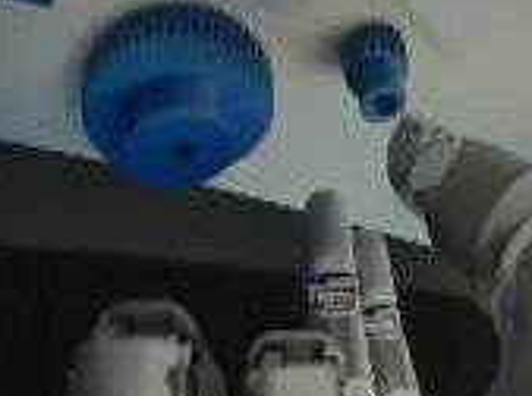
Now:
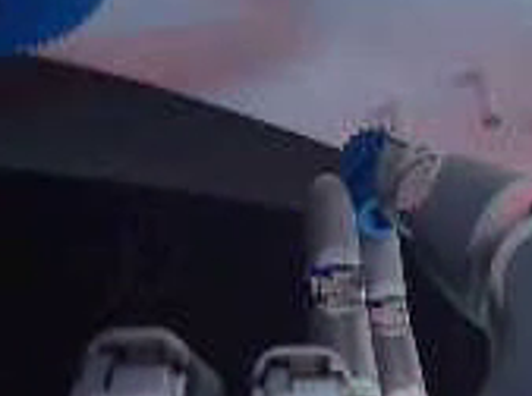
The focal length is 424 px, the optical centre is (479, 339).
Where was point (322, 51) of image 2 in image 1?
[376, 170]
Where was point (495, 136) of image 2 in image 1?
hidden
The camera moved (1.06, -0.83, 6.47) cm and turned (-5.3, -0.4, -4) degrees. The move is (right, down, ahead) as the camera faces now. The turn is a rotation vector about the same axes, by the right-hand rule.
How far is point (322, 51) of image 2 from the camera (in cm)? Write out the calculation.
Match in image 1: (376, 170)
Lens distortion: too large to triangulate
Depth by eye ≈ 13.0 cm
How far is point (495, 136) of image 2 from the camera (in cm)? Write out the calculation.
Match in image 1: hidden, so can't triangulate
Depth by eye ≈ 22.8 cm
